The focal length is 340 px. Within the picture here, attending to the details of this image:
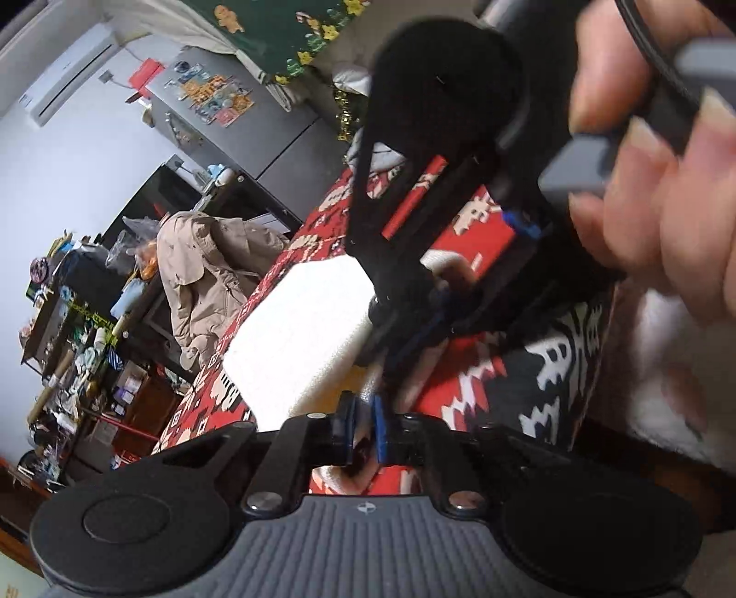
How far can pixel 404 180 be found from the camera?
107mm

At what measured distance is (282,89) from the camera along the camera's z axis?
4.127ft

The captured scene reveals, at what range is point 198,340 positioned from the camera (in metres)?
0.99

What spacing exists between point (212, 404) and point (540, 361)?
406 millimetres

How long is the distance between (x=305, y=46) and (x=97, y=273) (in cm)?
141.3

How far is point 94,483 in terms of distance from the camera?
49 mm

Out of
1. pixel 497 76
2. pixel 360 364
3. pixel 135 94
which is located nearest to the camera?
pixel 497 76

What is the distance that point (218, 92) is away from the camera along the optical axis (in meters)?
1.27

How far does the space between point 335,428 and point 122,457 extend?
2.14 metres

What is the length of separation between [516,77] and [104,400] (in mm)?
2036

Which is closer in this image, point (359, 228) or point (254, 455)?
point (254, 455)

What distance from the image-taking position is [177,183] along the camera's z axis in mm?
1730

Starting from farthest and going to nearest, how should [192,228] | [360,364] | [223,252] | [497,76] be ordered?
[223,252] → [192,228] → [360,364] → [497,76]

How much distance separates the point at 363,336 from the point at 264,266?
110.5cm

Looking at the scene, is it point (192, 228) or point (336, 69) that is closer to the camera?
point (192, 228)

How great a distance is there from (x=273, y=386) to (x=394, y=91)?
0.574ft

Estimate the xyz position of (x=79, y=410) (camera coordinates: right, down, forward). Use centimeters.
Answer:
(-153.9, 47.4, 130.3)

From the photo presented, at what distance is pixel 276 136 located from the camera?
4.808 feet

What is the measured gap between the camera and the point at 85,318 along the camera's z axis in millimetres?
1454

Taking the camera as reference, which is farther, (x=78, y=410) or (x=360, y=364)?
(x=78, y=410)

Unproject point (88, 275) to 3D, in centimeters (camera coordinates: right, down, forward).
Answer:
(-138.7, -22.8, 127.5)

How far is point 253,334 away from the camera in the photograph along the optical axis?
0.28 metres

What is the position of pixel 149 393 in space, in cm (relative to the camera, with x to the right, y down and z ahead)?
(-113.5, 37.3, 149.7)
